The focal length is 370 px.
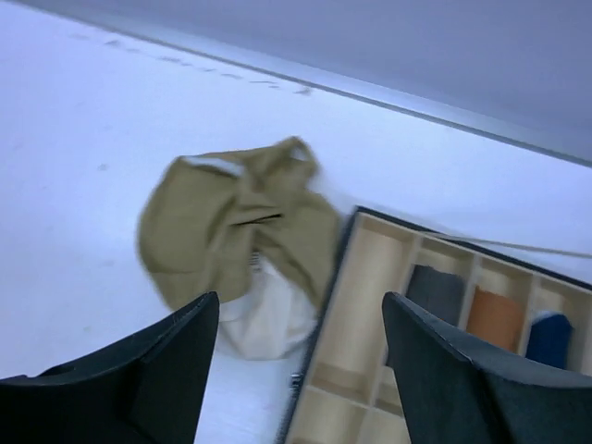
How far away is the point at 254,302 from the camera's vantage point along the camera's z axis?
35.3 centimetres

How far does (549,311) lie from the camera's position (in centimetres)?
34.8

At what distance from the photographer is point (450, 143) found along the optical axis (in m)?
0.410

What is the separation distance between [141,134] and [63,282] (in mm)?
176

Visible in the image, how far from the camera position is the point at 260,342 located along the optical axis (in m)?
0.355

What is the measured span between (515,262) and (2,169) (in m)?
0.537

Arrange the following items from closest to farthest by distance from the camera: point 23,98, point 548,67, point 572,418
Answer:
point 572,418, point 548,67, point 23,98

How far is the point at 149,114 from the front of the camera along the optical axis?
1.324ft

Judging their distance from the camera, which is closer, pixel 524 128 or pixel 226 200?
pixel 226 200

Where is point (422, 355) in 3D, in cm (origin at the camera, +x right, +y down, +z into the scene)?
(3.3, 3.5, 10.0)

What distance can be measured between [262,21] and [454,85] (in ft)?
0.706

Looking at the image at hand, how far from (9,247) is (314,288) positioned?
321 mm

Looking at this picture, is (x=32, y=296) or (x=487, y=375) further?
(x=32, y=296)

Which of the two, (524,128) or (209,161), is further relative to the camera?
(524,128)

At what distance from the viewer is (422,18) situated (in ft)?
1.035

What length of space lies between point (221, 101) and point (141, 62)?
0.106 meters

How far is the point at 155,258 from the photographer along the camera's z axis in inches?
14.60

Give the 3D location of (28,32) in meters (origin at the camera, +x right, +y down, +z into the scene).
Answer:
(-0.318, -0.226, 0.416)

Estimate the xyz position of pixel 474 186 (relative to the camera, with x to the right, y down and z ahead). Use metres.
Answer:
(0.191, -0.046, 0.403)

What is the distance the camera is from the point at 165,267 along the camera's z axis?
36.9 centimetres

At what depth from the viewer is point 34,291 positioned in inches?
14.47

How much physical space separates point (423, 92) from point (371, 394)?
323 mm

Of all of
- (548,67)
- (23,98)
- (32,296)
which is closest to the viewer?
(548,67)
